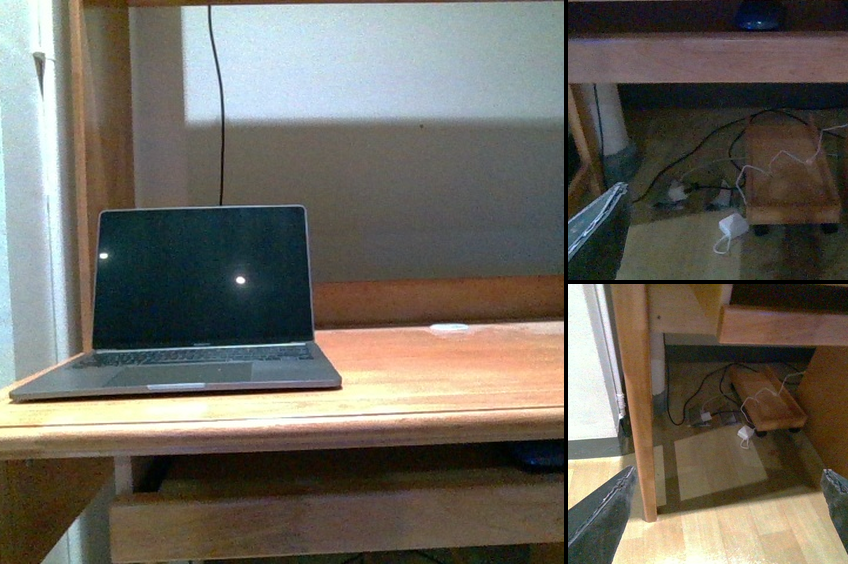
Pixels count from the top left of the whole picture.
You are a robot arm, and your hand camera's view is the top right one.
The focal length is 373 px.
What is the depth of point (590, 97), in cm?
105.9
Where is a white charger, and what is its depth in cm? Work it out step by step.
Pixel: (730, 226)
Endpoints: (713, 248), (742, 217)
Size in the image = √((742 − 713)² + (248 − 217)²) = 42 px
True size ≈ 11.4 cm
Depth = focal length × true size ÷ size in the image = 373 × 11.4 ÷ 42 = 101.2 cm
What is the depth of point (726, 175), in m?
1.218
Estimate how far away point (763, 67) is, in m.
0.369
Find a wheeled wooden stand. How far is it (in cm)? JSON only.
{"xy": [789, 180], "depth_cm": 107.6}
